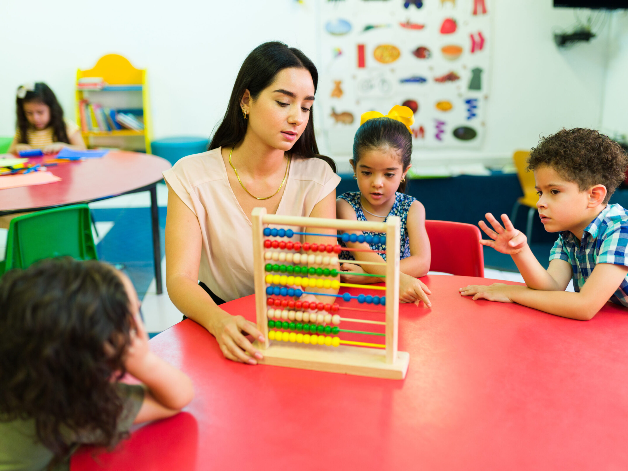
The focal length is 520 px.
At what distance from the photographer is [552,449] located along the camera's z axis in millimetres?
900

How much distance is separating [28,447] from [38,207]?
1.76 meters

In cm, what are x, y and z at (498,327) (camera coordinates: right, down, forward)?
(48, 24, 134)

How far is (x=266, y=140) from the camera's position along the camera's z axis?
1638 millimetres

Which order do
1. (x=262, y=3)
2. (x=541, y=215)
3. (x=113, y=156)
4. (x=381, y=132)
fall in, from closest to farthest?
(x=541, y=215), (x=381, y=132), (x=113, y=156), (x=262, y=3)

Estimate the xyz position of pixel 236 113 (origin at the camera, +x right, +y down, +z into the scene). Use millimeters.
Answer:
(-264, -415, 1775)

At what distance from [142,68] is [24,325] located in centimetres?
601

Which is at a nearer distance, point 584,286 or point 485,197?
point 584,286

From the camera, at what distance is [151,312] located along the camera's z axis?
3.37 m

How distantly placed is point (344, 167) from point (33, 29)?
401 centimetres

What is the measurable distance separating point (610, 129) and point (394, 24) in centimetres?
229

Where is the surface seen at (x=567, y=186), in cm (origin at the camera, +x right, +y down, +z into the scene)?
(73, -14, 149)

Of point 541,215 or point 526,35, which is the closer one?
point 541,215

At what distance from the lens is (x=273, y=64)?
1.60 m

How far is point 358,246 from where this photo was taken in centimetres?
185

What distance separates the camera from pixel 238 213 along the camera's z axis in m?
1.71

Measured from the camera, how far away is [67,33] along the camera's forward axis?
6.11 m

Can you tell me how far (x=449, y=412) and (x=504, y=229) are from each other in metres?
0.60

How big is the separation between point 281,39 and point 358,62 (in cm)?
111

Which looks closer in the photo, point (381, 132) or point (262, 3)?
point (381, 132)

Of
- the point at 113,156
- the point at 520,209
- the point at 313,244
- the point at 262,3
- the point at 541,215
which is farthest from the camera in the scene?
the point at 262,3

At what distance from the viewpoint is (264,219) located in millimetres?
1140

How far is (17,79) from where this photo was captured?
6.17 m
